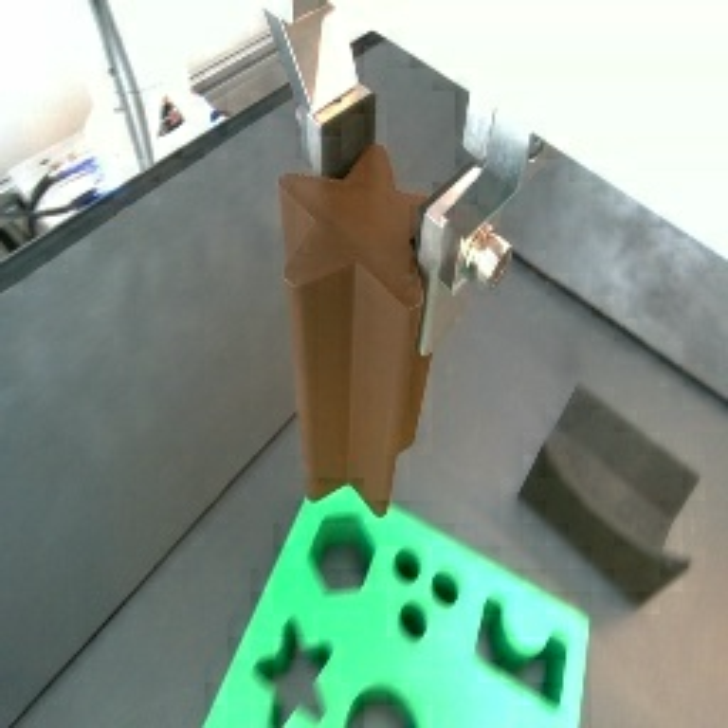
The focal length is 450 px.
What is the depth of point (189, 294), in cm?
40.9
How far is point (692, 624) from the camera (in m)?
0.379
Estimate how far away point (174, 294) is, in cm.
40.2
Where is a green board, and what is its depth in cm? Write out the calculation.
Pixel: (425, 627)
Edges: (257, 607), (570, 607)
Size in pixels = 570 - 257 = 313 px
Physical size ≈ 23.8 cm
Distance = focal length * physical size / size in pixels = 450 * 23.8 / 313 = 34.2 cm
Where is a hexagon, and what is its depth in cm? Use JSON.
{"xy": [342, 553], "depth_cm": 40.4}
